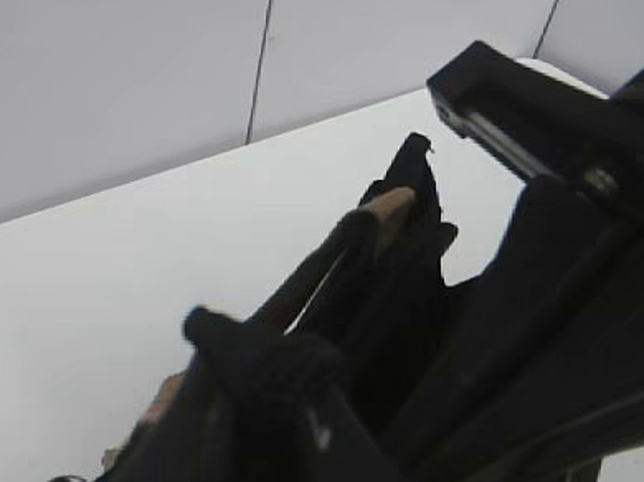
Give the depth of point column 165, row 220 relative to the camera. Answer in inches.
Depth: 21.2 inches.
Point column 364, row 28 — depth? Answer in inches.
About 25.5 inches from the camera.
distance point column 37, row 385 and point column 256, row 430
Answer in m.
Around 0.366 metres, point to point.
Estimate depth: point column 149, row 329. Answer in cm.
46.8 centimetres or so.
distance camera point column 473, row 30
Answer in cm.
Point column 473, row 30 sits about 75.2 centimetres away.
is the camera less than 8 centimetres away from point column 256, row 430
no
